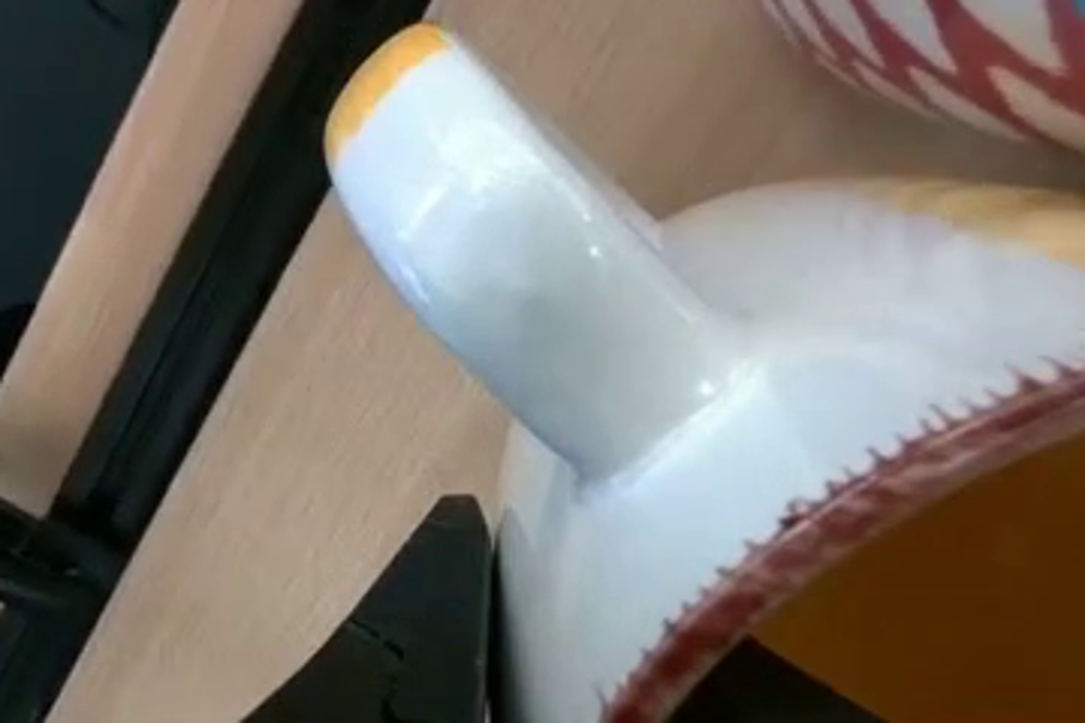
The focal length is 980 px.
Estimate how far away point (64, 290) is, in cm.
21.8
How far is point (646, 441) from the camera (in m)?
0.072
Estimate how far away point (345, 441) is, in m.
0.180
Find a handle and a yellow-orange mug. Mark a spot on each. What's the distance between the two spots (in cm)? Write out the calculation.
Handle: at (510, 248), depth ≈ 6.8 cm
Yellow-orange mug: at (965, 456), depth ≈ 5.7 cm
Difference in the image plane ≈ 2.9 cm
Depth difference = 6.8 - 5.7 = 1.1 cm
Total distance = sqrt(difference in the image plane^2 + depth difference^2) = sqrt(2.9^2 + 1.1^2) = 3.1 cm
